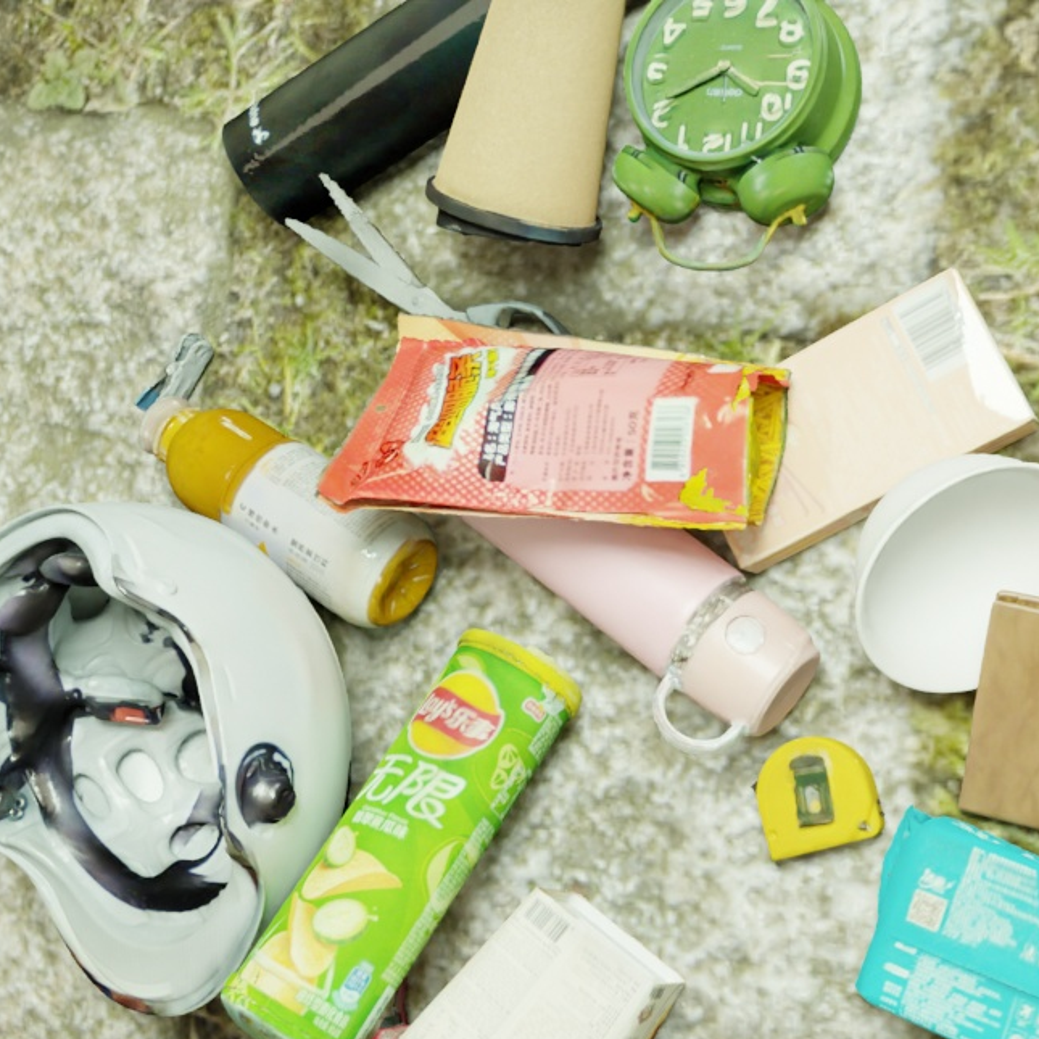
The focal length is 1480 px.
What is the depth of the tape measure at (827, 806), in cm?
71.2
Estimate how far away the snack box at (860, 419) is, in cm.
71.9
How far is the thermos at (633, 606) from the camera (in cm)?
73.1
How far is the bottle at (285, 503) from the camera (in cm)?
81.2
